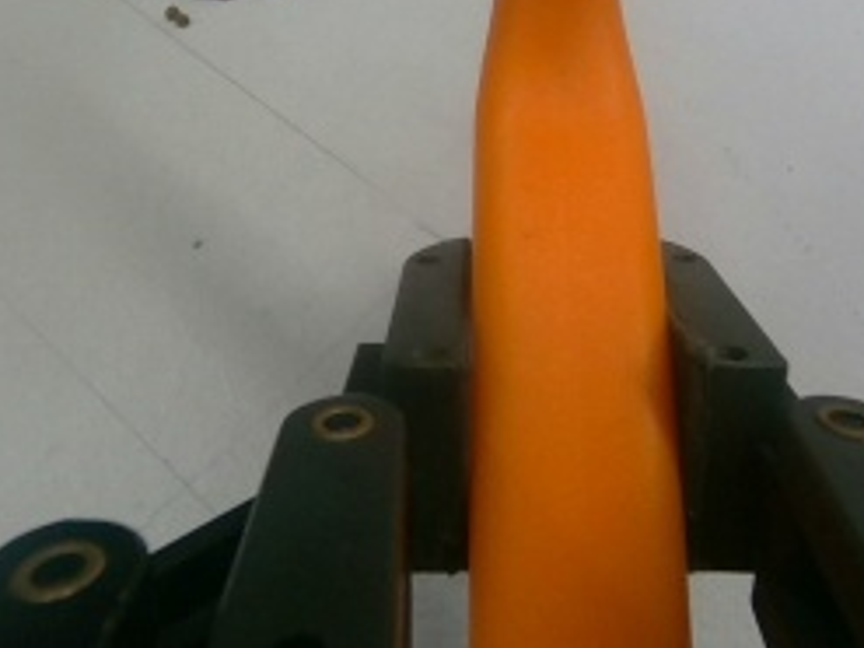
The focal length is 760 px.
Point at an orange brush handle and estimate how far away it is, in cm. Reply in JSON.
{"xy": [578, 509], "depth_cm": 7.7}
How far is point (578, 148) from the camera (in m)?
0.097
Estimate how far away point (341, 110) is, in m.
0.240
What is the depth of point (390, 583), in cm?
5.2
